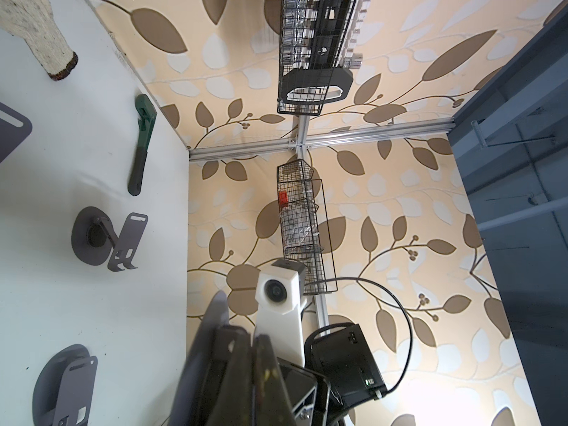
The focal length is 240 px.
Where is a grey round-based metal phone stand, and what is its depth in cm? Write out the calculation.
Location: (64, 386)
Edges: (36, 381), (92, 390)
Span in pixels = sqrt((92 - 36)^2 + (390 - 381)^2) = 57 px
Real span ≈ 6.9 cm
Depth = focal length * real span / span in pixels = 240 * 6.9 / 57 = 29.1 cm
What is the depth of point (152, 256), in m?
0.54
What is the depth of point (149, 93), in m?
0.63
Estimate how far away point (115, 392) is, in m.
0.39
